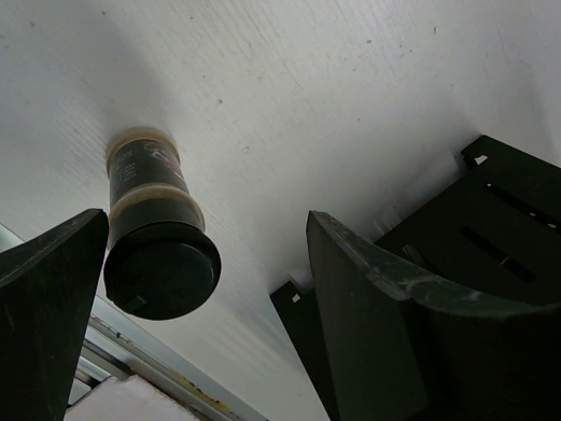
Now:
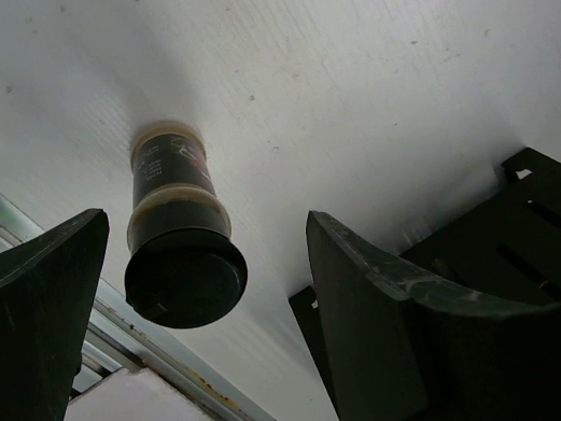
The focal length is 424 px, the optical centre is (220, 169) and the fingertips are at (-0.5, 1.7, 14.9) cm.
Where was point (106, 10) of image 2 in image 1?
[74, 23]
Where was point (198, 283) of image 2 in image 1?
[174, 274]
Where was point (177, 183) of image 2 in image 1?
[151, 183]
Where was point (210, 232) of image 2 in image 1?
[183, 225]
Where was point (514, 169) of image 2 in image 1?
[472, 156]
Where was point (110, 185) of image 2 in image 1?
[88, 193]
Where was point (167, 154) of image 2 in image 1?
[141, 158]
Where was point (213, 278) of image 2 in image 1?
[188, 268]
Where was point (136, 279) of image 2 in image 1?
[114, 272]
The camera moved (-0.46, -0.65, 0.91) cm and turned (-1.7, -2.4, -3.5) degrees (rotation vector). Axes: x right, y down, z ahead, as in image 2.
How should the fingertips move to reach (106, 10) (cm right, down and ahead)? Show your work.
Same point in image 1: (74, 23)
Lens distortion: small
With the camera's turn undone = (74, 23) rotated by (1.7, 2.4, 3.5) degrees = (102, 3)
Disparity in y = 3 - 10 = -7 px, too small to triangulate
Depth by eye ~ 19.2 cm
Right of the camera = (x - centre x) * depth / focal length = (106 - 220) * 19.2 / 424 = -5.2 cm
Down from the camera = (y - centre y) * depth / focal length = (10 - 169) * 19.2 / 424 = -7.2 cm
From the fingertips = (right, down, depth) - fingertips = (-5.2, -7.2, 19.2) - (-0.5, 1.7, 14.9) = (-4.7, -8.9, 4.3) cm
Between the fingers? no
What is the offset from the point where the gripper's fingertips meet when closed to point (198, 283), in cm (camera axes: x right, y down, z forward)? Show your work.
Same point in image 1: (174, 274)
Lens distortion: small
With the camera's turn undone = (174, 274) rotated by (1.7, 2.4, 3.5) degrees = (186, 258)
Disparity in y = 258 - 283 = -25 px
Pixels from centre = 258 - 169 = 89 px
Depth = (focal length * move down - pixels from centre * move ahead) / disparity = (424 * (-0.65) - 89 * 0.91) / (-25) = (-275.6 - 80.99) / (-25) = -356.59 / (-25) = 14.3 cm
Right of the camera = (x - centre x) * depth / focal length = (198 - 220) * 14.3 / 424 = -0.7 cm
Down from the camera = (y - centre y) * depth / focal length = (283 - 169) * 14.3 / 424 = 3.8 cm
From the fingertips = (right, down, depth) - fingertips = (-0.7, 3.8, 14.3) - (-0.5, 1.7, 14.9) = (-0.2, 2.1, -0.6) cm
Between the fingers? yes
